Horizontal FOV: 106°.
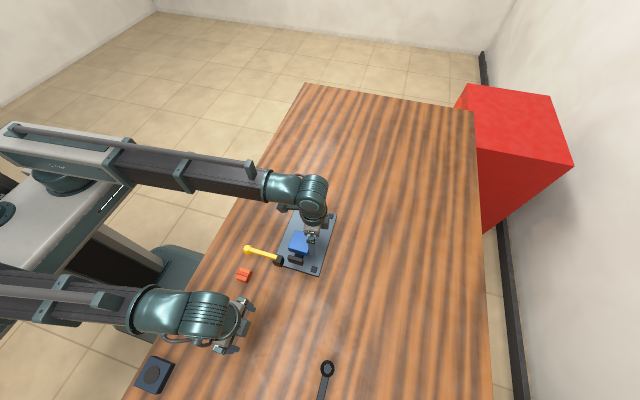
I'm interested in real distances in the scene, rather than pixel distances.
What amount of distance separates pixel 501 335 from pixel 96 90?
4.25 meters

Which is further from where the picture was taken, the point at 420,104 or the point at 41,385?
the point at 41,385

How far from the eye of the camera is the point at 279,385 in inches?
23.12

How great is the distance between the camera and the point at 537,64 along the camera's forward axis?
1.91 meters

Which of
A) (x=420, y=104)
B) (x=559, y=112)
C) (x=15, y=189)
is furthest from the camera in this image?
(x=559, y=112)

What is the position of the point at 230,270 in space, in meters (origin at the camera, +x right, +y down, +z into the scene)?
(-0.275, 0.216, 0.739)

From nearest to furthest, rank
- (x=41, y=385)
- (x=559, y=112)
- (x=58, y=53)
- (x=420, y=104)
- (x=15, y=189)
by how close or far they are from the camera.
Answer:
(x=15, y=189), (x=420, y=104), (x=41, y=385), (x=559, y=112), (x=58, y=53)

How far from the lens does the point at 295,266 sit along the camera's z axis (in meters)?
0.73

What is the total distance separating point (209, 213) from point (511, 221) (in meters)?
2.23

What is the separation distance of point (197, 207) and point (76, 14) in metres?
3.21

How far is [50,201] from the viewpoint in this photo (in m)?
0.65

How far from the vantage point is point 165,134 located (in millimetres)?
2292

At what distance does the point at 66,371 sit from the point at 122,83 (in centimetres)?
282.0

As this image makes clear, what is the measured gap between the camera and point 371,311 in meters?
0.68

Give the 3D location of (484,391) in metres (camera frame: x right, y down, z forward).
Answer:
(0.396, 0.461, 0.580)

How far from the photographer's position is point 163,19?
3.65 meters

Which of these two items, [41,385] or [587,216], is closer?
[587,216]

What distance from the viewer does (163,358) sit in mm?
618

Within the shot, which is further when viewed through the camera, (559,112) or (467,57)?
(467,57)

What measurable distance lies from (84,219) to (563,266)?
2011 millimetres

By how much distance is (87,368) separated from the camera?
130.5cm

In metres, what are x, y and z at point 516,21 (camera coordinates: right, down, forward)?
(2.003, -1.820, 2.457)

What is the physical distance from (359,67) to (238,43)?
168.6 centimetres
